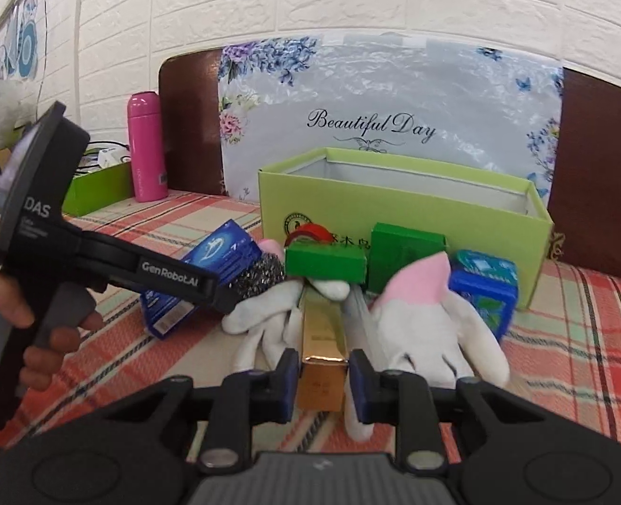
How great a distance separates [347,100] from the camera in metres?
0.421

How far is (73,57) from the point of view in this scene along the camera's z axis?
664 mm

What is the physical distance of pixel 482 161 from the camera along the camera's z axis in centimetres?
37.4

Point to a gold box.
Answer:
(321, 325)

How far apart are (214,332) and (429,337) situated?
0.158 m

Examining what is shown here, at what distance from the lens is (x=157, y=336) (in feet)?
0.807

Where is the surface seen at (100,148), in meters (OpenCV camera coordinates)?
(-0.492, -0.249, 0.693)

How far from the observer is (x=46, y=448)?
46 mm

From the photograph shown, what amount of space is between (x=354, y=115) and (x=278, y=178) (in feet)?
0.545

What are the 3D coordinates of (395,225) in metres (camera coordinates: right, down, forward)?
(0.072, -0.023, 0.292)

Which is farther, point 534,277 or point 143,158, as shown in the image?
point 143,158

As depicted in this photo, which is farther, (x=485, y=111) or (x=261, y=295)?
(x=485, y=111)

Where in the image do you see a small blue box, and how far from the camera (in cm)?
(486, 287), 22.2 cm

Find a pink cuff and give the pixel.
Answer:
[420, 282]

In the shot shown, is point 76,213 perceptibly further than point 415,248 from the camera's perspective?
Yes

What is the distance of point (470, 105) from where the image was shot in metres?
0.355

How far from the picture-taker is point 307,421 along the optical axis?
0.606ft

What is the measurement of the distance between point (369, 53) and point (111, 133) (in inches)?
24.23

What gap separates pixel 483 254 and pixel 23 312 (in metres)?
0.319

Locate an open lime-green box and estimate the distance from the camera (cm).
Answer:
[397,202], 28.4 cm

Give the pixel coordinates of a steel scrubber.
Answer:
[260,273]

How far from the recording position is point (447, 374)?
0.185 meters
